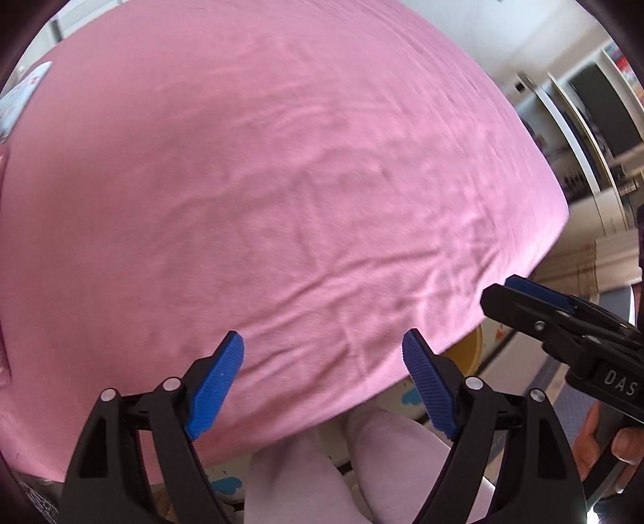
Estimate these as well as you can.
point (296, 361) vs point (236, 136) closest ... Point (296, 361).
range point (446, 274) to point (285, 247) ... 22.1 cm.
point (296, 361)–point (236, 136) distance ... 30.6 cm.
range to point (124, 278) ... 23.8 cm.
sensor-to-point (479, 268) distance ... 33.4 cm.
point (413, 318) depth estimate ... 28.9 cm.
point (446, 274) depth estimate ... 31.8 cm.
